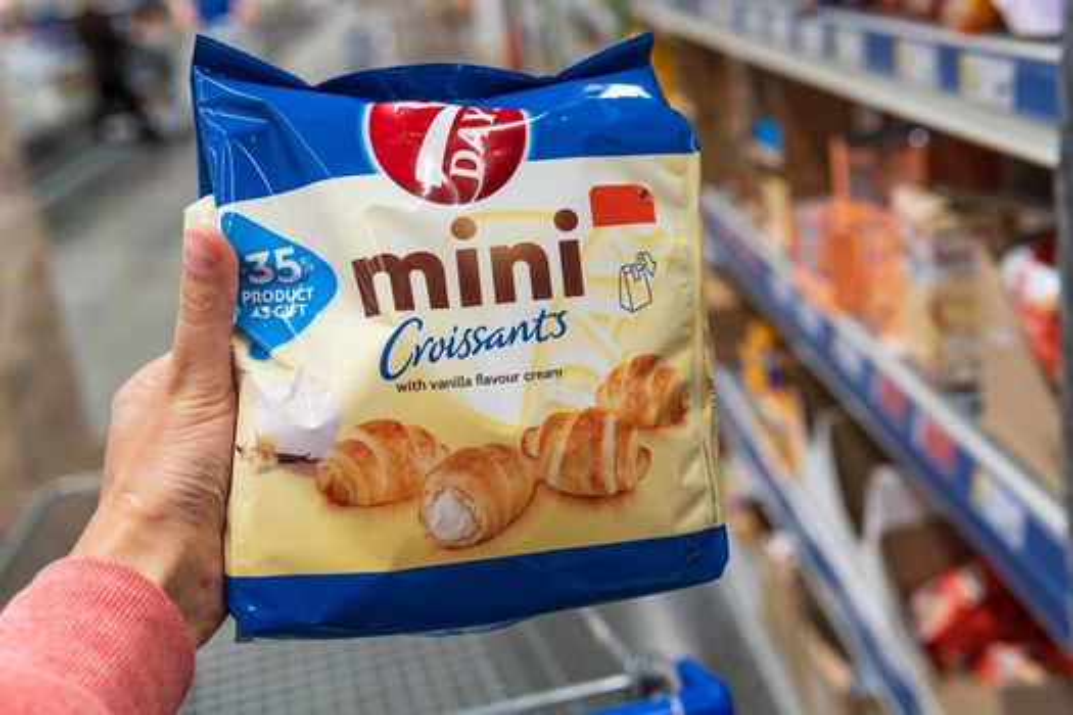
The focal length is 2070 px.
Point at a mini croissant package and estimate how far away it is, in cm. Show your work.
Location: (460, 342)
Edges: (424, 68), (493, 624)
Apparent size = sqrt((493 - 424)^2 + (624 - 68)^2) = 560 px
Physical size: about 20.5 cm
Distance = focal length * physical size / apparent size = 2070 * 20.5 / 560 = 75.8 cm
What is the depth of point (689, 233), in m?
0.777
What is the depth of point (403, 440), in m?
0.747
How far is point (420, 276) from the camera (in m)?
0.752
